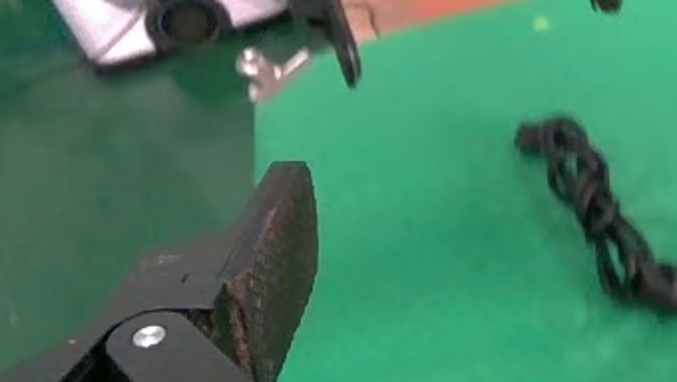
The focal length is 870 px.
Taking point 566,80 as the reference, point 78,283 is farther away by 1.2 m.
Point 78,158 has a depth from the camera of 2.3 m.
Point 192,106 and point 566,80 are 1.7 m apart.
